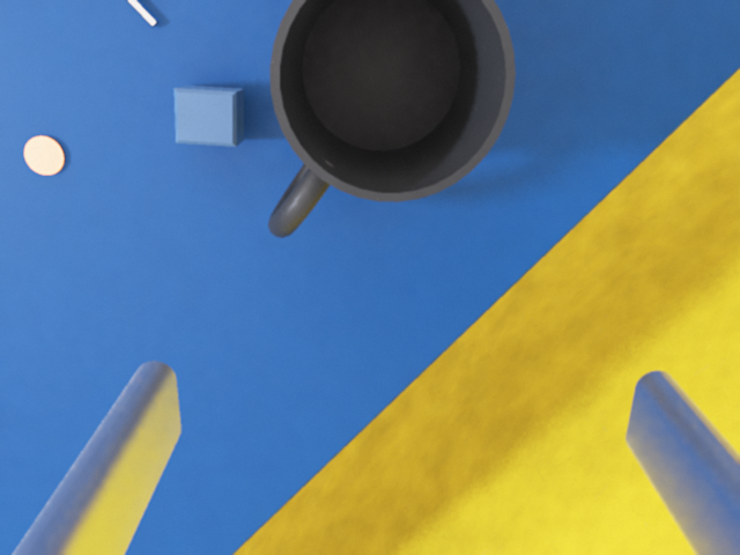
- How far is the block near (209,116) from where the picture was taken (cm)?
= 28
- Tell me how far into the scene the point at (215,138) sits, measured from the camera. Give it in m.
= 0.28
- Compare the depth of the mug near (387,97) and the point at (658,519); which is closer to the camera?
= mug near (387,97)
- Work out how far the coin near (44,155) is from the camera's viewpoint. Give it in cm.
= 30
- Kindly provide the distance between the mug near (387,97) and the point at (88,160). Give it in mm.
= 144
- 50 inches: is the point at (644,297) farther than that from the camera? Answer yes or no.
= No.
